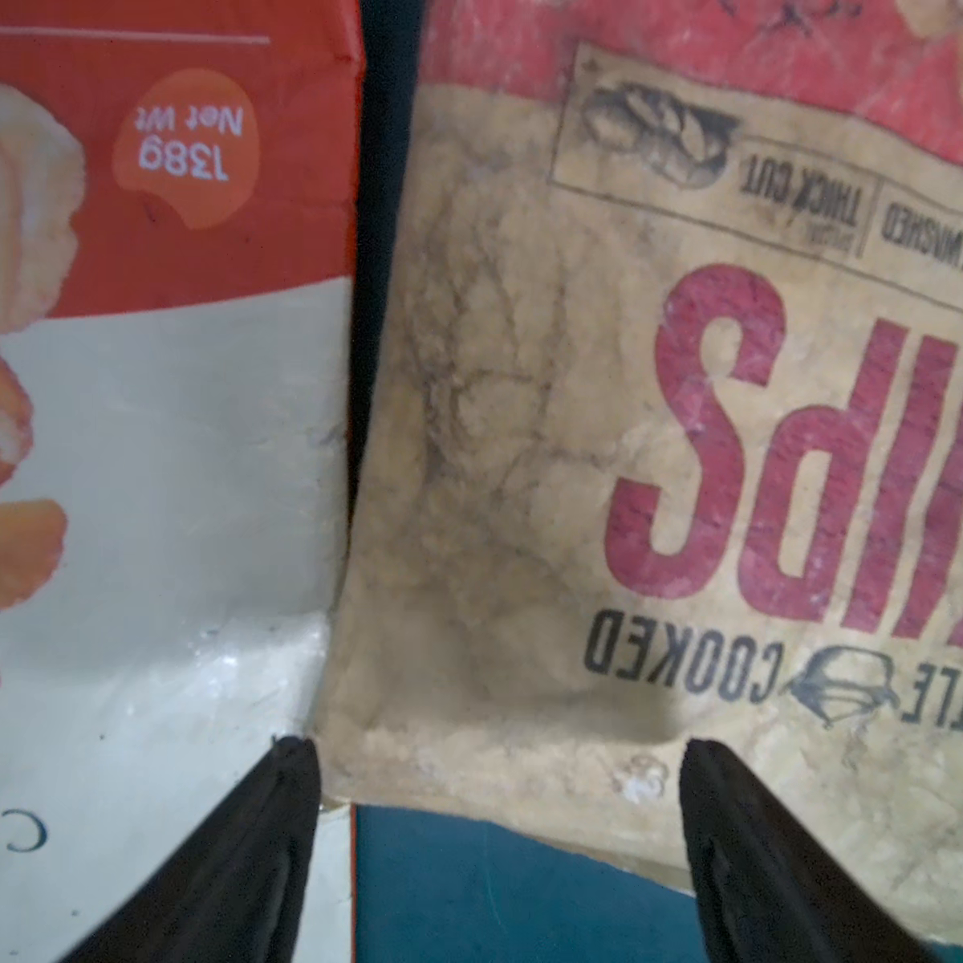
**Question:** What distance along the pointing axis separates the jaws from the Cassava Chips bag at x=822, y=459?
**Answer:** about 2.3 centimeters

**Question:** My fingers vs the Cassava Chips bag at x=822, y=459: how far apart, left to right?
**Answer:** right: 5.6 centimeters

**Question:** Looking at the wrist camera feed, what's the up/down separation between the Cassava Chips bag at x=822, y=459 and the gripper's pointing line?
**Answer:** up: 4.6 centimeters

